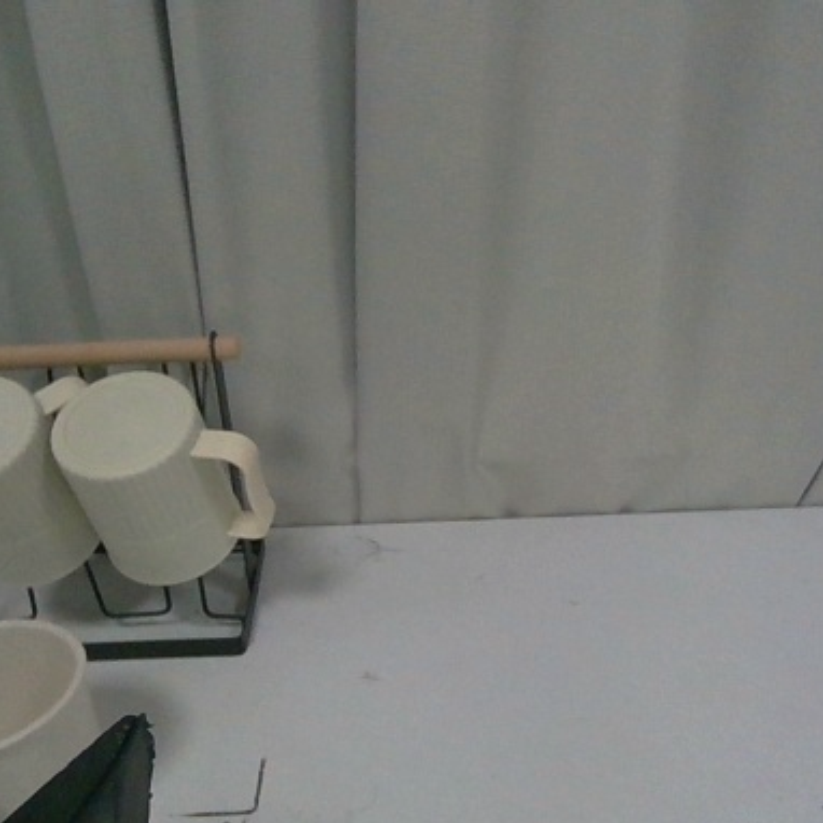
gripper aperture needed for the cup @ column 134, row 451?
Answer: 8.7 cm
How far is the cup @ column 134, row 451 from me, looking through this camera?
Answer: 42.5 cm
